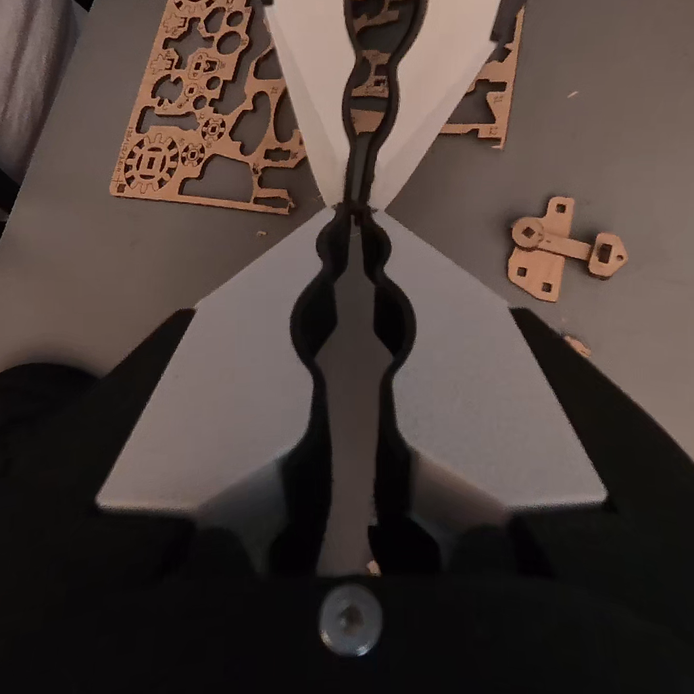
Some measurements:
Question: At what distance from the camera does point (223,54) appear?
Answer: 0.237 metres.

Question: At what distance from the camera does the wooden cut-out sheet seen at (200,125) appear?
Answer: 0.232 metres.

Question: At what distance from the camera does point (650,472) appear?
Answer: 0.071 metres.

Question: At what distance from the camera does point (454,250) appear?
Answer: 0.194 metres.

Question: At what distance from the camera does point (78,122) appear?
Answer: 0.261 metres.

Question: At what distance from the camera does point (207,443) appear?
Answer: 0.076 metres.

